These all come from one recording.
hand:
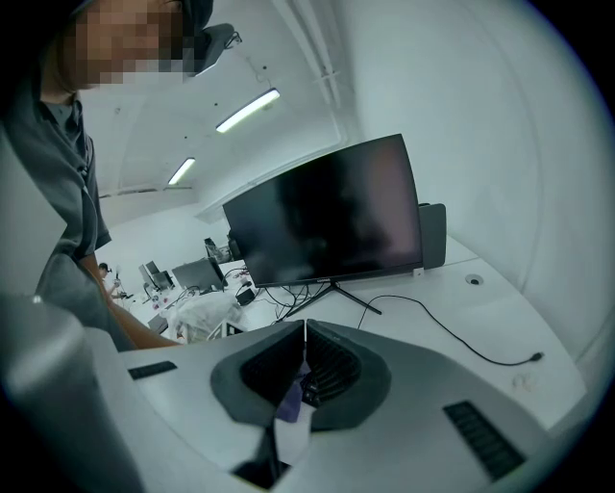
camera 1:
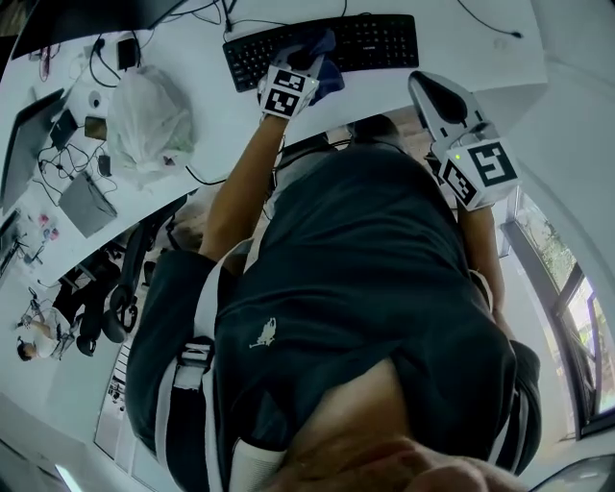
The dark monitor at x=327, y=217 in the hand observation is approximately 35.4 centimetres in width.
